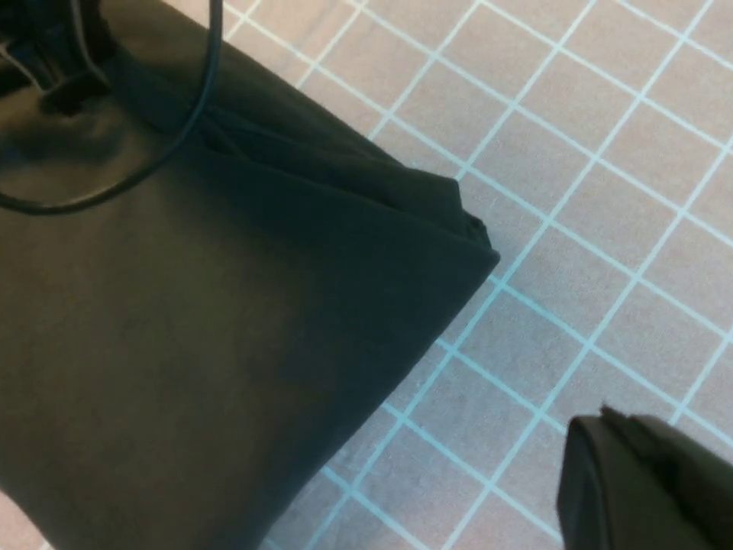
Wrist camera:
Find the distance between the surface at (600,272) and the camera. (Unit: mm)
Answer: 330
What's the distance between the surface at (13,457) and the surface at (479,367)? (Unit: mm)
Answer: 217
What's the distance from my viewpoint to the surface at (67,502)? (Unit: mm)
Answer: 309
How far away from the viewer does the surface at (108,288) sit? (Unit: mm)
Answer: 328
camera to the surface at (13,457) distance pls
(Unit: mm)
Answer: 315
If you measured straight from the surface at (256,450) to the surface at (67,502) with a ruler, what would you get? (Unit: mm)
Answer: 88
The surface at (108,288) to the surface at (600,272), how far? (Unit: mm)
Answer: 233
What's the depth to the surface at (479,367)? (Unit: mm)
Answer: 322
